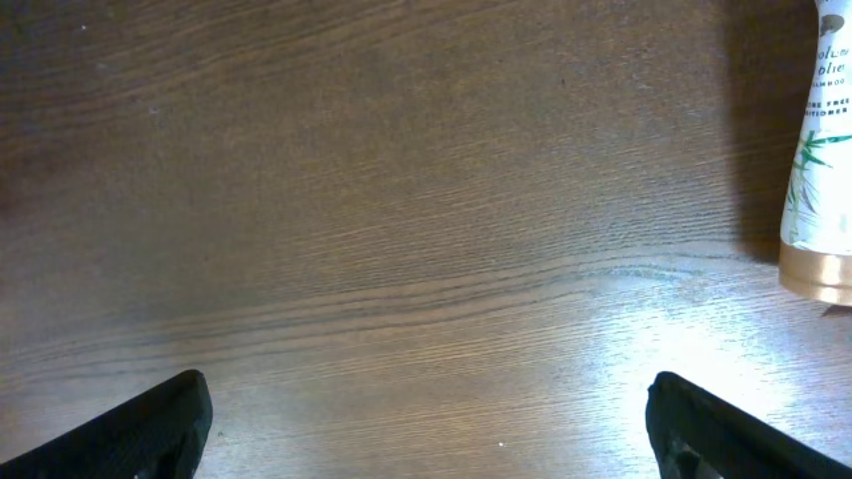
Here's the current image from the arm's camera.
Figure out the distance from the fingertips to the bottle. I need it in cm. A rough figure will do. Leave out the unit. 22
